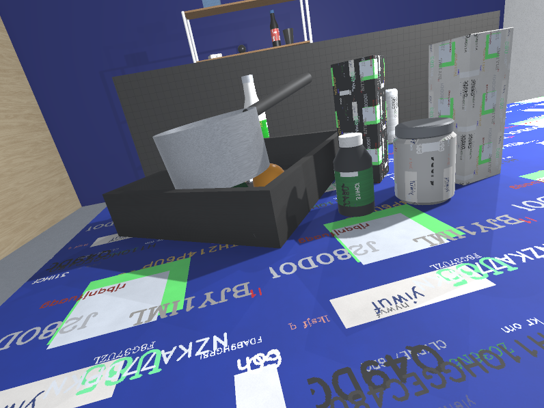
Prompt: I'm trying to tell which is farther from the camera, the box at pixel (363, 106) or the bottle at pixel (354, 177).
Response: the box

Prompt: Please report the distance between the lens and the jar at pixel (425, 160).
Response: 14.7 inches

Prompt: How much further away from here is the point at (311, 145) than the point at (350, 199)?
Response: 11.8 inches

Prompt: Camera-wise, the point at (445, 95) or the point at (248, 227), which is closer?
Response: the point at (248, 227)

Prompt: how far away is the point at (379, 207) from the camera in this shot
Response: 16.5 inches

Prompt: is the point at (285, 233) closer than 40 inches to the camera
(yes/no)
Response: yes

